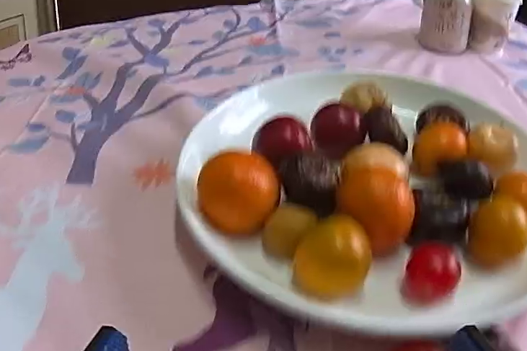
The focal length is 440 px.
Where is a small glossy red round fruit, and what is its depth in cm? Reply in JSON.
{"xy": [432, 278], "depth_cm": 20.9}
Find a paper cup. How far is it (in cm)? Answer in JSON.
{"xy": [496, 4], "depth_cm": 47.2}
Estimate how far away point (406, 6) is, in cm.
66.2
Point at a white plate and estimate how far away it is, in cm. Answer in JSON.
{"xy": [488, 298], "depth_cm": 21.9}
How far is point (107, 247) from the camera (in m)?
0.254
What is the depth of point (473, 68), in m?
0.480
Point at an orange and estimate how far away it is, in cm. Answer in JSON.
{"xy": [236, 180], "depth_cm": 23.3}
